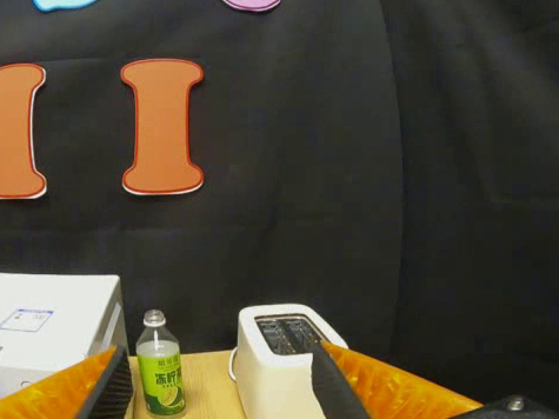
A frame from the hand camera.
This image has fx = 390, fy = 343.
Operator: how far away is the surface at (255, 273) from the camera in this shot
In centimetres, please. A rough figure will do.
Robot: 77
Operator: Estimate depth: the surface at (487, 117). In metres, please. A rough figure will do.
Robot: 0.68
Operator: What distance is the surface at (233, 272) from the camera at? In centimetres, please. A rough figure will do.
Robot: 76
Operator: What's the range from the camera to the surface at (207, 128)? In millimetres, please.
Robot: 716
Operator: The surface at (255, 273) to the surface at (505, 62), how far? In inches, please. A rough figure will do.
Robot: 29
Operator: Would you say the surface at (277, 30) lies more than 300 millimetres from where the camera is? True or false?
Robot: true
